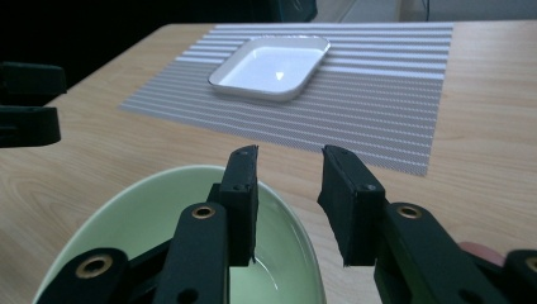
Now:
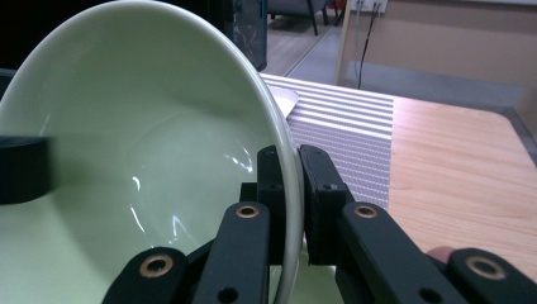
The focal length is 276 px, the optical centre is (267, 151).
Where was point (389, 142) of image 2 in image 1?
[440, 83]
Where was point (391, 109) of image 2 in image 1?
[449, 40]
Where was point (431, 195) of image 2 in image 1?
[491, 144]
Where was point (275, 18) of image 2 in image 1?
out of view
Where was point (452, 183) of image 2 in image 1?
[527, 125]
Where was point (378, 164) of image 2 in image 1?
[421, 111]
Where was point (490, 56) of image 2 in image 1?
out of view
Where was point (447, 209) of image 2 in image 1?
[513, 161]
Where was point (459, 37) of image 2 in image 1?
out of view
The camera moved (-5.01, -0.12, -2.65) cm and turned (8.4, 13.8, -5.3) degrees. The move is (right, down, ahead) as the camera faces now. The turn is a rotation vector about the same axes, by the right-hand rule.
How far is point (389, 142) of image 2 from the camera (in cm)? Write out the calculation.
In image 1: (440, 83)
Lens distortion: small
Corrected for the turn = (440, 83) rotated by (-8.4, -13.8, 5.3) degrees = (359, 141)
Disparity in x = 359 - 389 = -30 px
Pixels from centre = 359 - 267 = 92 px
Depth = (focal length * move right - pixels from centre * move ahead) / disparity = (276 * (-5.01) - 92 * (-2.65)) / (-30) = (-1382.76 - (-243.8)) / (-30) = -1138.96 / (-30) = 38.0 cm
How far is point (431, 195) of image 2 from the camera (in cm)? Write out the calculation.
In image 1: (491, 144)
Lens distortion: small
Corrected for the turn = (491, 144) rotated by (-8.4, -13.8, 5.3) degrees = (397, 198)
Disparity in x = 397 - 431 = -34 px
Pixels from centre = 397 - 267 = 130 px
Depth = (focal length * move right - pixels from centre * move ahead) / disparity = (276 * (-5.01) - 130 * (-2.65)) / (-34) = (-1382.76 - (-344.5)) / (-34) = -1038.26 / (-34) = 30.5 cm
